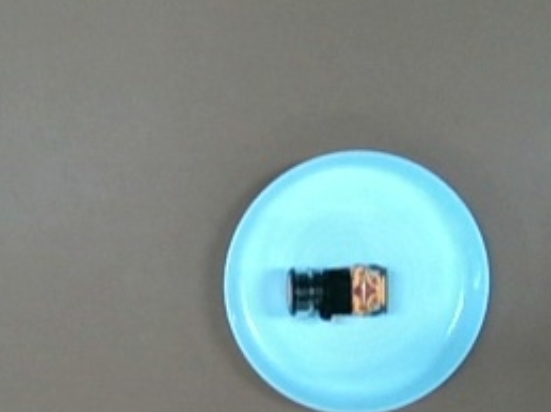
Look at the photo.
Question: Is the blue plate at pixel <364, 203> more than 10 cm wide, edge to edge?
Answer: yes

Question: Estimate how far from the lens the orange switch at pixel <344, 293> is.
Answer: It's roughly 57.0 cm from the lens.

